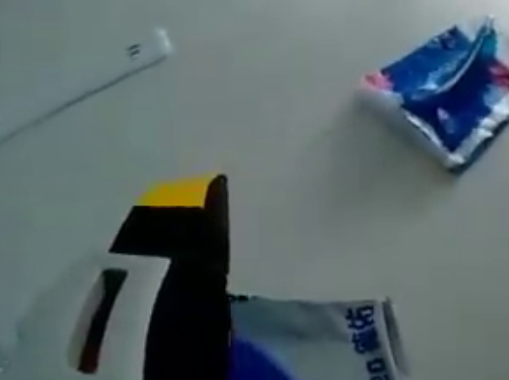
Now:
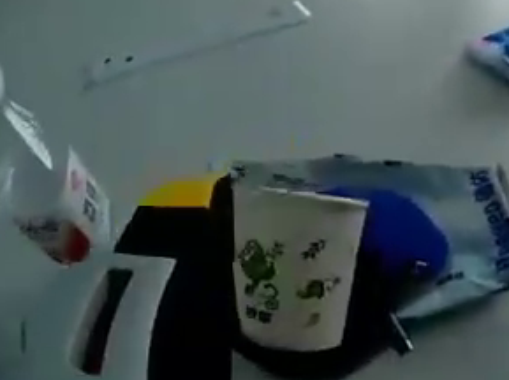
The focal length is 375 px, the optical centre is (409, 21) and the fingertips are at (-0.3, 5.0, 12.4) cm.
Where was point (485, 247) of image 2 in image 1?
out of view
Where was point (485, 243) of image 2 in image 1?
out of view
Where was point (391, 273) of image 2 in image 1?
out of view
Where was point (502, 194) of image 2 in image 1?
[389, 348]
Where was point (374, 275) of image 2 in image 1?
out of view
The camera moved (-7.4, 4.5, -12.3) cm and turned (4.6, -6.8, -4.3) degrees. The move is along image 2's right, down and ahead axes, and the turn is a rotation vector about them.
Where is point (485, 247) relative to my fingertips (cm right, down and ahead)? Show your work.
Match in image 1: out of view, so can't triangulate
Depth ≈ 20.9 cm
Right of the camera ≈ 4.9 cm
Down from the camera ≈ 14.8 cm
Offset = (right, down, depth) - fingertips = (4.9, 14.8, 20.9) - (-0.3, 5.0, 12.4) = (5.2, 9.8, 8.5) cm
Between the fingers? no
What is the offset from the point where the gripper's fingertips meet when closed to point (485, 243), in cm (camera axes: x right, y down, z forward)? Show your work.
Match in image 1: out of view, so can't triangulate
Depth ≈ 21.1 cm
Right of the camera ≈ 5.0 cm
Down from the camera ≈ 14.6 cm
Offset = (right, down, depth) - fingertips = (5.0, 14.6, 21.1) - (-0.3, 5.0, 12.4) = (5.3, 9.6, 8.7) cm
Between the fingers? no
